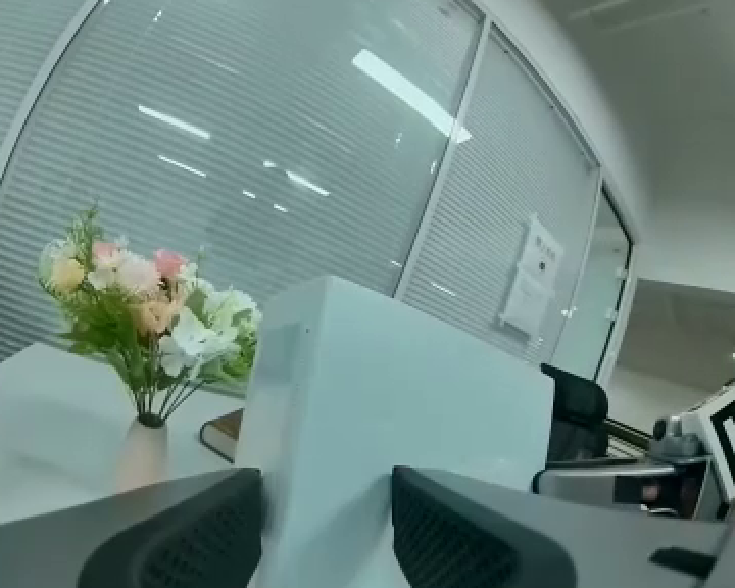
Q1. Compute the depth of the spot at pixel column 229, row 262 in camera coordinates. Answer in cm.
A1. Looks like 72.8 cm.

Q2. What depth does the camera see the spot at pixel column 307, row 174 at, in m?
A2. Around 0.804 m.

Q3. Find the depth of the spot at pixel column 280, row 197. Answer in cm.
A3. Maybe 77.5 cm.

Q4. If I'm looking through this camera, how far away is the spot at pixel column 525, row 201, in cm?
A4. About 130.0 cm from the camera.

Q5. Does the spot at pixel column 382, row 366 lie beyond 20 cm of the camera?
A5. No.

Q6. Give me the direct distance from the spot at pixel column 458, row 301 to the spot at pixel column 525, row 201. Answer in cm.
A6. It comes to 58.9 cm.

